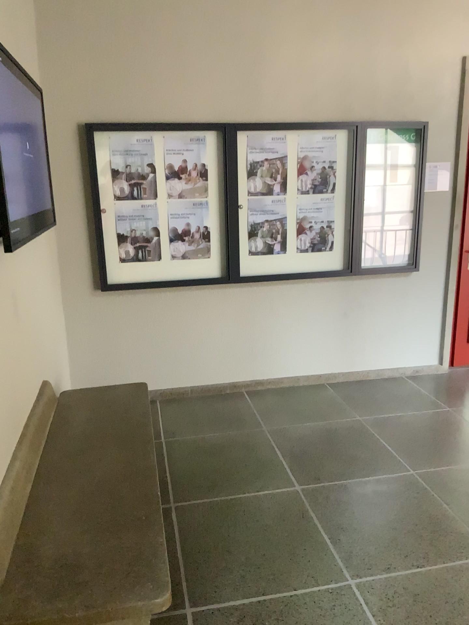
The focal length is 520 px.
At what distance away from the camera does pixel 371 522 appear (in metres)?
2.50

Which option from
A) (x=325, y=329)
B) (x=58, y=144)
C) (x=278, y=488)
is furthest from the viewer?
(x=325, y=329)

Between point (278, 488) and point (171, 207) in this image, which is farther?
point (171, 207)

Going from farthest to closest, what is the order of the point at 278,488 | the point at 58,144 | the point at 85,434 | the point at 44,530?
the point at 58,144, the point at 278,488, the point at 85,434, the point at 44,530

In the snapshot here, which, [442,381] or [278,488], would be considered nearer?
[278,488]

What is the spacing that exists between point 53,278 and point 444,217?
2.99 metres

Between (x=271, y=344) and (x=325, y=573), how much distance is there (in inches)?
82.4

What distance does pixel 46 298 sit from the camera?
3.01 metres

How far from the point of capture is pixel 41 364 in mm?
2697

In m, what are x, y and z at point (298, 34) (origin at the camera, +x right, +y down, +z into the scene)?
(0.45, -1.88, 3.61)

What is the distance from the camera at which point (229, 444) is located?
3279 millimetres

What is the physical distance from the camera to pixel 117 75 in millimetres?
3436

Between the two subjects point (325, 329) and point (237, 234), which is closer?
point (237, 234)

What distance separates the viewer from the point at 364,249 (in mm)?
4035

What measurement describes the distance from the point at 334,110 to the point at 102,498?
307 cm

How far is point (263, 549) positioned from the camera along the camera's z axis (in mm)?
2334

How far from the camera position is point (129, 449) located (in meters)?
2.32

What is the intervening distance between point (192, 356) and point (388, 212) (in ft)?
6.17

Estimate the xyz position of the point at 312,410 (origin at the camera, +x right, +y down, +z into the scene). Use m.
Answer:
(0.57, 0.75, 3.73)

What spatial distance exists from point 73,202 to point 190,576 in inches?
97.0

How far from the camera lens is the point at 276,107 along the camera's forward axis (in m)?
3.69

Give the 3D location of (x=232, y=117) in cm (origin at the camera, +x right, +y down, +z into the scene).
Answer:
(-1, -132, 365)

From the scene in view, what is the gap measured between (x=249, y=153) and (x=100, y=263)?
132 cm
